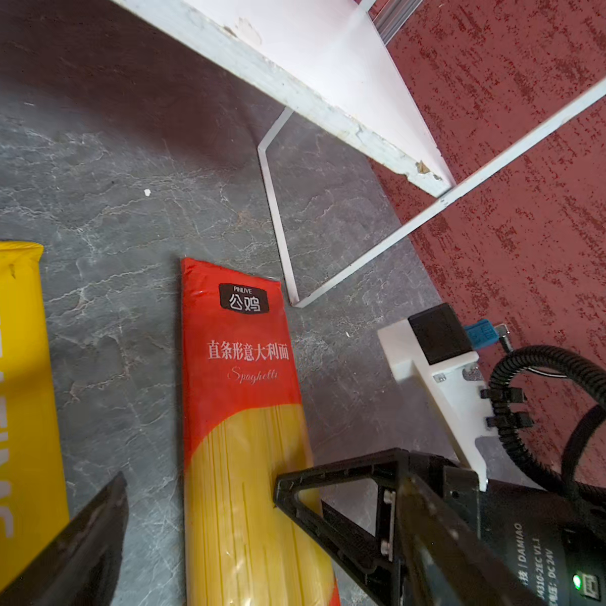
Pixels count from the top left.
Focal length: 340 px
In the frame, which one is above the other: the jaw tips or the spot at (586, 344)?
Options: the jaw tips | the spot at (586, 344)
the spot at (586, 344)
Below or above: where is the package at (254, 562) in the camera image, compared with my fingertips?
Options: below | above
below
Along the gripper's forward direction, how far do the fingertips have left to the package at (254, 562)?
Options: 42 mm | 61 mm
42 mm
